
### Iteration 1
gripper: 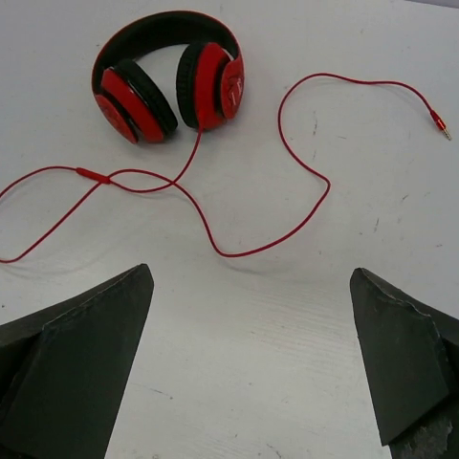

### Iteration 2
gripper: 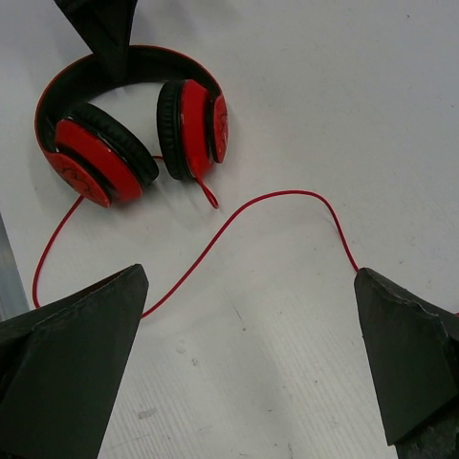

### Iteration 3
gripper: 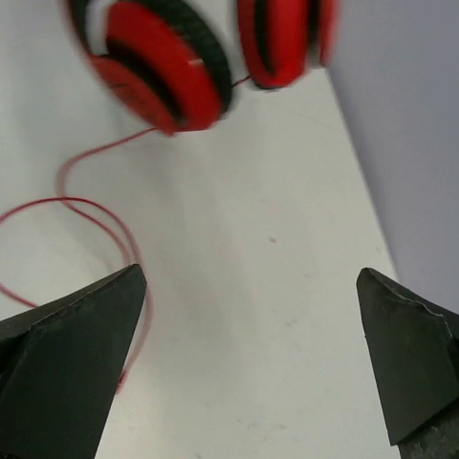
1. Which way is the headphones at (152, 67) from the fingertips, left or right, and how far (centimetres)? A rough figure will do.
Left by 6 cm.
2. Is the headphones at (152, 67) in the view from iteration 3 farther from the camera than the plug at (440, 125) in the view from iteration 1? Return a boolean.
False
